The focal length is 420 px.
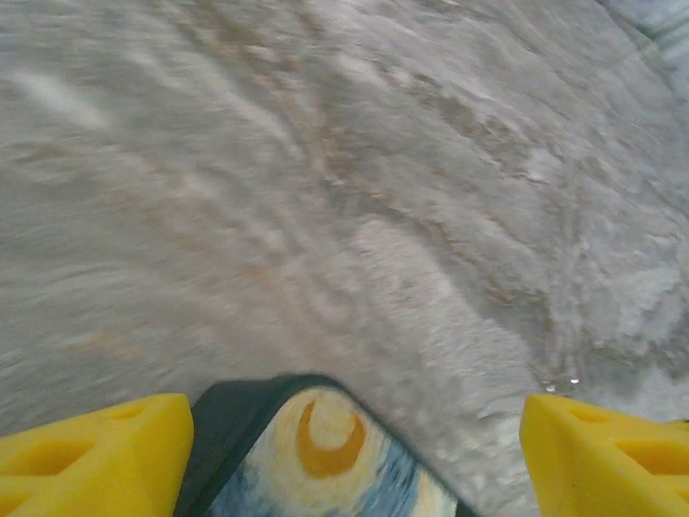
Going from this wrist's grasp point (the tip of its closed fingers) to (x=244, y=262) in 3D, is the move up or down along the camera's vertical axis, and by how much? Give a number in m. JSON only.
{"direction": "up", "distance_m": 0.034}

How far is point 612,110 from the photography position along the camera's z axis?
43.8 cm

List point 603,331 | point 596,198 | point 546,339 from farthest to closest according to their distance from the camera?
point 596,198, point 603,331, point 546,339

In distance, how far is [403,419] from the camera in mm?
208

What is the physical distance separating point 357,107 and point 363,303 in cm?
11.2

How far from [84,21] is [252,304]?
0.439 ft

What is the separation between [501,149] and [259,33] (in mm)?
186

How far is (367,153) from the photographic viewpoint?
23.6 cm

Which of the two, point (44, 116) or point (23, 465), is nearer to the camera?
point (23, 465)

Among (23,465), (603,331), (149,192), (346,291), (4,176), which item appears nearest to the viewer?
(23,465)

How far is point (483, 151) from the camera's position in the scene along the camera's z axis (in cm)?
29.6

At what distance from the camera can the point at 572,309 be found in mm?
310

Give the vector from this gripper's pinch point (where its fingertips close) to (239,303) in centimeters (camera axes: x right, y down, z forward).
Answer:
(-4.8, -1.7, 8.4)

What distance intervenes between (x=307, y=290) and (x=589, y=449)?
142mm

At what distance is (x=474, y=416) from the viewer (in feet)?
0.768

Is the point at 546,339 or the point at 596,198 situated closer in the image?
the point at 546,339

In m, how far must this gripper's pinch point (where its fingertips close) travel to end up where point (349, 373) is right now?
0.106

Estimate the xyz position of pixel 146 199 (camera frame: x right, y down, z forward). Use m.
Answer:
(-0.080, -0.024, 0.167)

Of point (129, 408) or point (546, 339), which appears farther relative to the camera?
point (546, 339)

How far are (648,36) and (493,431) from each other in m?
0.660

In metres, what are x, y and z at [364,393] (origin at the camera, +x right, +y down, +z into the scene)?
(0.007, 0.064, 0.200)

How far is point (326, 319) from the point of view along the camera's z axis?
0.198 meters

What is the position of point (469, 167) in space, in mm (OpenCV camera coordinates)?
(81, -62, 283)

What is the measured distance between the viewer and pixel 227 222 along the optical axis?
183 millimetres

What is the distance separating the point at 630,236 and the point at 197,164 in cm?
39.0

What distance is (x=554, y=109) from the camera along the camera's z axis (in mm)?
368

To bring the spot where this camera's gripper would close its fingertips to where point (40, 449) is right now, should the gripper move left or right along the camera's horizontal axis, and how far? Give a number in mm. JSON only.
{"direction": "left", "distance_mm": 53}
